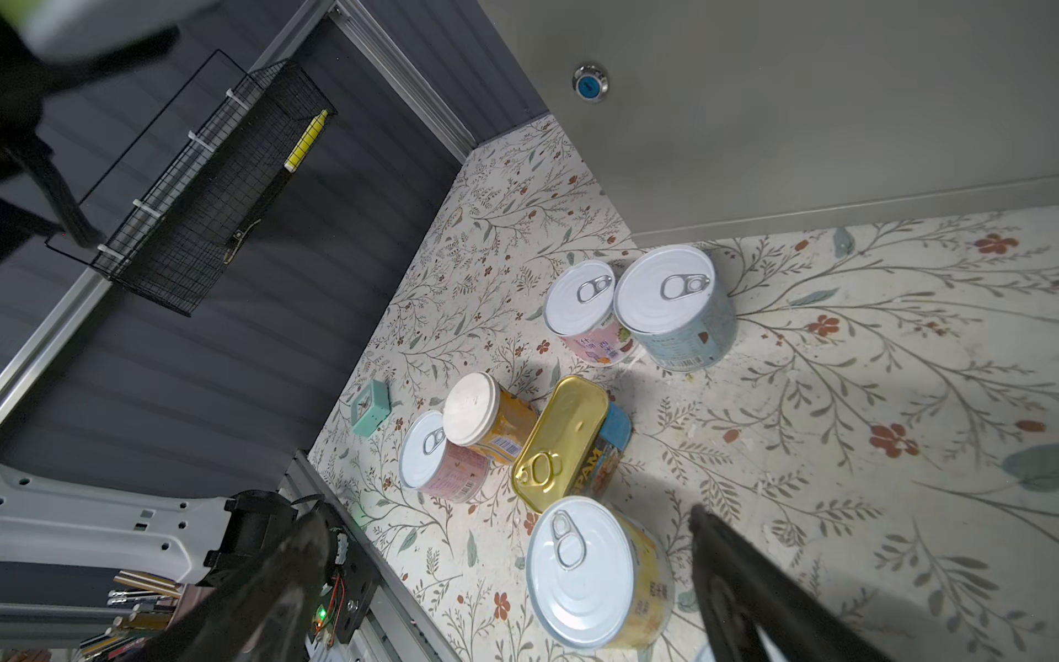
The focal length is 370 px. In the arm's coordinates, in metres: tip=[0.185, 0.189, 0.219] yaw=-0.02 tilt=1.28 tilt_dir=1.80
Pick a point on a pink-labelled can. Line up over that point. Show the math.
Pink-labelled can: pixel (443, 470)
Going straight down, the gripper lands at: (729, 609)
Offset right in the image ≈ -0.199 m
Offset up in the image ≈ 0.110 m
Image right, in the arm's axes = (cos(yaw), sin(yaw)) = (cos(-0.02), sin(-0.02)) = (1.000, -0.020)
Image up, in the arm's axes = (-sin(yaw), cos(yaw)) = (0.020, 1.000)
Move = offset right * image right + offset up * image up = -0.199 * (1.000, -0.020) + 0.110 * (0.020, 1.000) = (-0.197, 0.114) m
Goal = tip + move = (0.185, 0.189) + (-0.197, 0.114) = (-0.012, 0.303) m
Distance to move = sqrt((-0.197)^2 + 0.114^2) = 0.228 m
Lined up before the move (within 0.02 m)? 0.228 >= 0.02, so no
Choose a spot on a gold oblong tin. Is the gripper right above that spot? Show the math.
Gold oblong tin: pixel (546, 467)
Going straight down, the gripper lands at: (729, 609)
Offset right in the image ≈ -0.090 m
Offset up in the image ≈ 0.087 m
Image right, in the arm's axes = (cos(yaw), sin(yaw)) = (cos(-0.02), sin(-0.02)) = (1.000, -0.020)
Image up, in the arm's axes = (-sin(yaw), cos(yaw)) = (0.020, 1.000)
Move = offset right * image right + offset up * image up = -0.090 * (1.000, -0.020) + 0.087 * (0.020, 1.000) = (-0.088, 0.089) m
Goal = tip + move = (0.185, 0.189) + (-0.088, 0.089) = (0.097, 0.278) m
Distance to move = sqrt((-0.088)^2 + 0.089^2) = 0.125 m
Lined up (within 0.02 m)? 0.125 >= 0.02, so no
